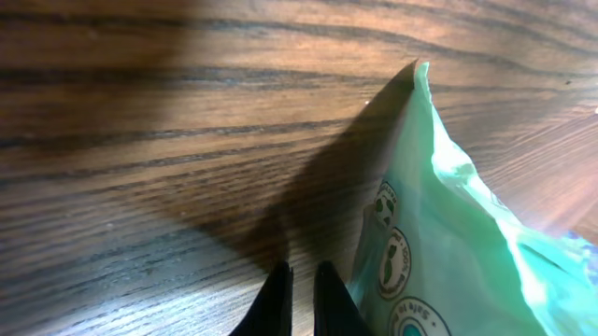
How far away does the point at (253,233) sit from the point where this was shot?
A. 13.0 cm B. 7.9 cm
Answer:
B
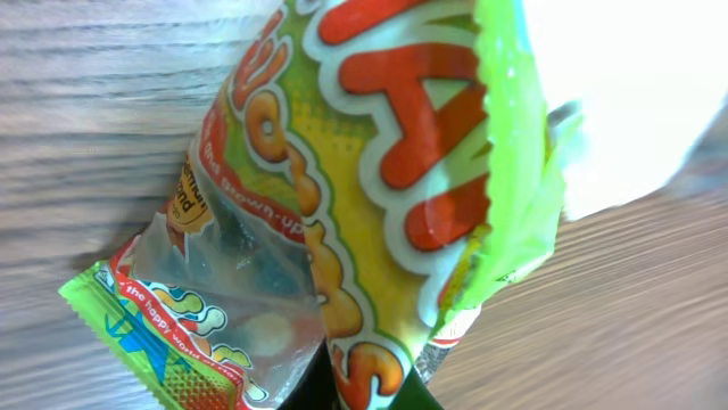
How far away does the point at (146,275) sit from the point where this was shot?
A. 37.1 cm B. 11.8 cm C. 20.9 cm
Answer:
B
